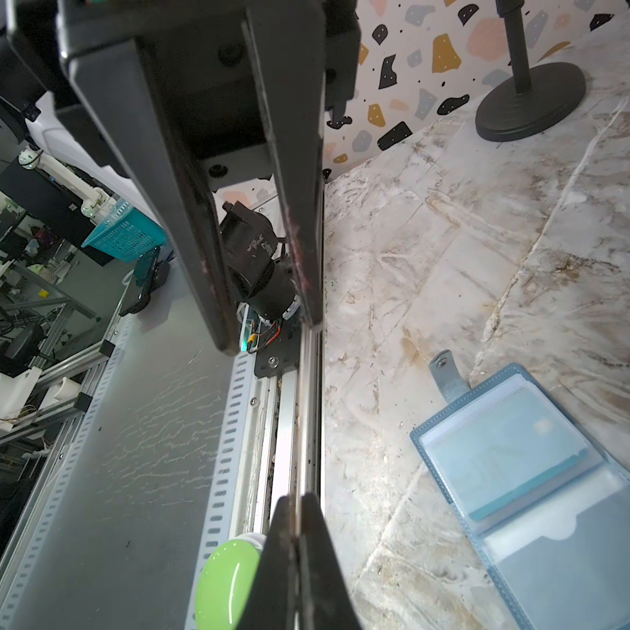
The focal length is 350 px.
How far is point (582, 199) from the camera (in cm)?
33.4
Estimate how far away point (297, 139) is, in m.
0.094
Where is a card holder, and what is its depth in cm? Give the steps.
Location: (594, 558)
Opposite edges: (505, 598), (626, 471)
Size in pixels = √((626 - 505)² + (598 - 471)²) = 175 px
Actual size ≈ 10.3 cm
Depth = focal length × actual size / size in pixels = 350 × 10.3 / 175 = 20.6 cm
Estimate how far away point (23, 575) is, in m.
0.509
